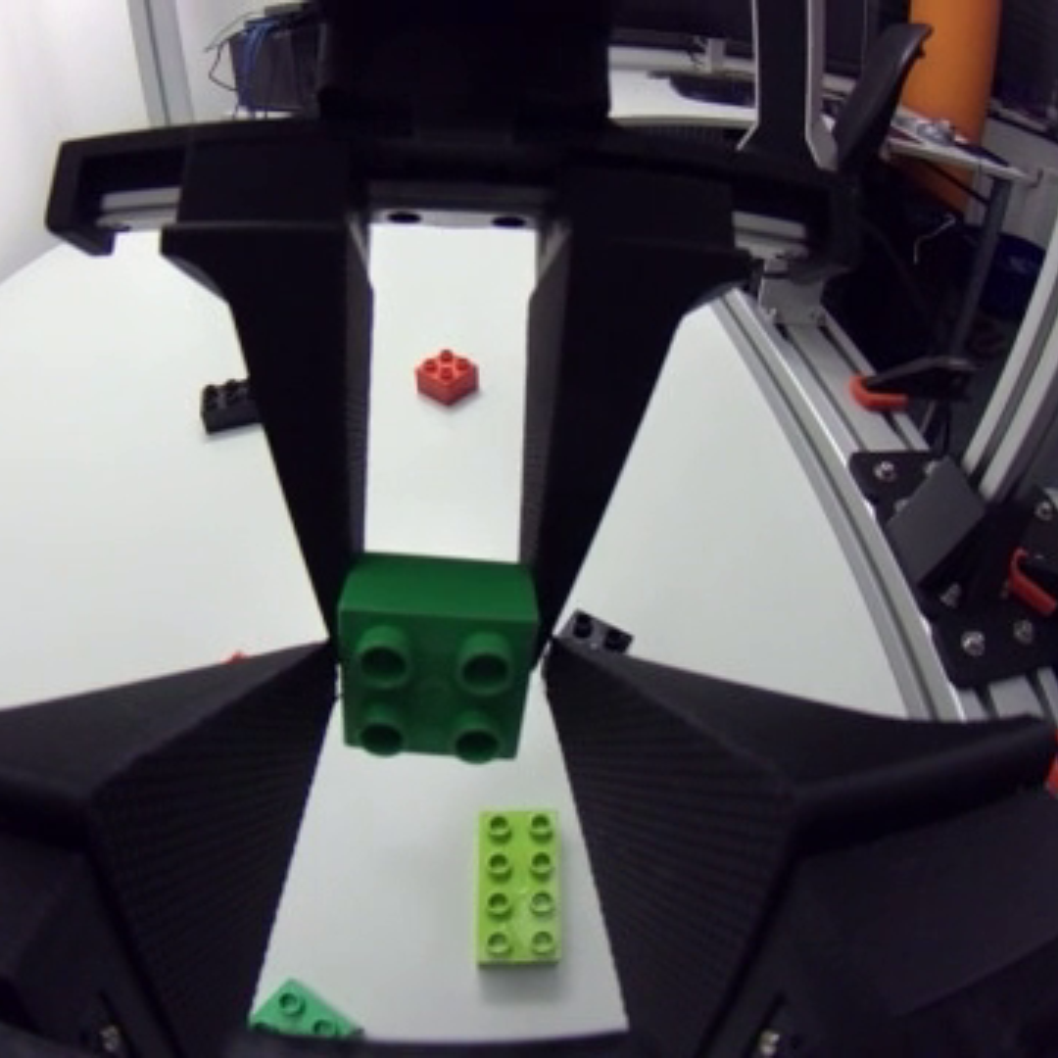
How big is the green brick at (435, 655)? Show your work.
Physical size ≈ 3.4 cm
Edges: (429, 754), (442, 560)
Apparent size = √((442 − 429)² + (754 − 560)²) = 194 px
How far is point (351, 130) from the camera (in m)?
0.10
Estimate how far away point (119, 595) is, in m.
0.35
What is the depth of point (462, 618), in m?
0.10
